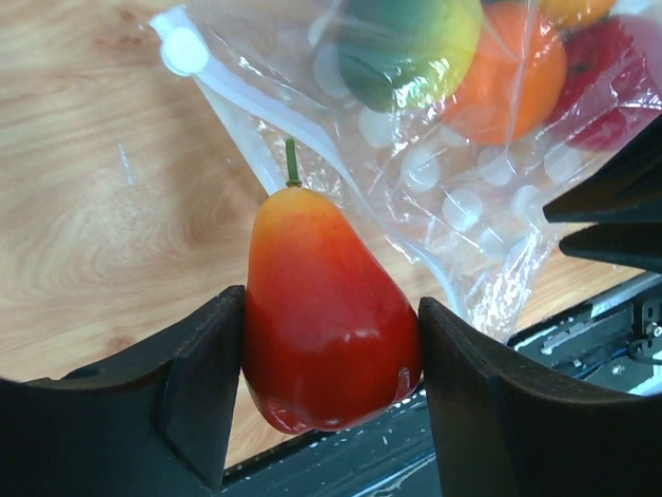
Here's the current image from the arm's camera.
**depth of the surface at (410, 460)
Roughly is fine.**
About 0.34 meters.

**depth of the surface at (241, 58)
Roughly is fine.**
About 0.23 meters.

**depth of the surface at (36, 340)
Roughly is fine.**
About 0.23 meters.

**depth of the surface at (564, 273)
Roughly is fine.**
About 0.35 meters.

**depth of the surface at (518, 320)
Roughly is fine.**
About 0.34 meters.

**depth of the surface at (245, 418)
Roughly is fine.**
About 0.28 meters.

